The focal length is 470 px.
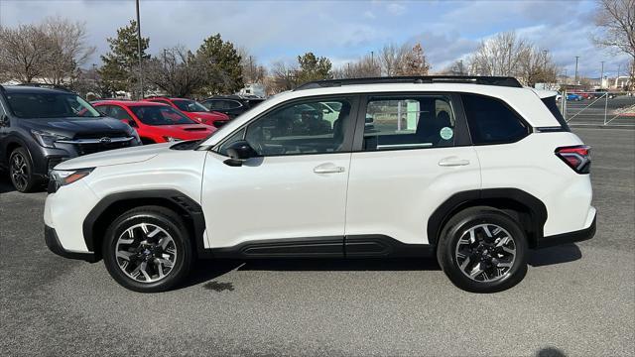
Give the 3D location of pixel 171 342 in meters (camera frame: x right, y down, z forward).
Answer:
(-1.02, 1.15, 3.29)

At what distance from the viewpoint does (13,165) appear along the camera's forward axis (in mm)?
8047

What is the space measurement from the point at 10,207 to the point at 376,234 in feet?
19.6

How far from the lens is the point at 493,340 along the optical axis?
10.8 ft

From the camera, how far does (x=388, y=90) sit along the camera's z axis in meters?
4.06

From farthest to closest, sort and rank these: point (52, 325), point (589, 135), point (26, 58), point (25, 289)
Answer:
1. point (26, 58)
2. point (589, 135)
3. point (25, 289)
4. point (52, 325)

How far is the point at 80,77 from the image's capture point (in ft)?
140

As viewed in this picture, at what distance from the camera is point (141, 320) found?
3.60 meters

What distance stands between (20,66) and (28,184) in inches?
1276

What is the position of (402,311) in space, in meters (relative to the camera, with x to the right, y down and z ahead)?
(0.67, 1.06, 3.72)

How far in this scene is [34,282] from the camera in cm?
430

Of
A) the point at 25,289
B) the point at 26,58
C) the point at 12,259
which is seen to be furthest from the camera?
the point at 26,58

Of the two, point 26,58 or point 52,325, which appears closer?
point 52,325

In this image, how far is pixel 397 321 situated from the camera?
3566mm

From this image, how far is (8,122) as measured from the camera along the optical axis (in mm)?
8008

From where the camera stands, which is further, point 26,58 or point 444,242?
point 26,58

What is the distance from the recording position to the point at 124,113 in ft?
33.8

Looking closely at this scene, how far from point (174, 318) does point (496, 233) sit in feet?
8.90

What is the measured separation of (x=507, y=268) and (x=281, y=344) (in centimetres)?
205

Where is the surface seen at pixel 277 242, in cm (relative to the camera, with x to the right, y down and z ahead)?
(-33, 53, 393)

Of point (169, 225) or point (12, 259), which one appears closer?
point (169, 225)

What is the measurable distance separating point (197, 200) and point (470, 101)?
2.47 m

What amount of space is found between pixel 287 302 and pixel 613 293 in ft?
9.12
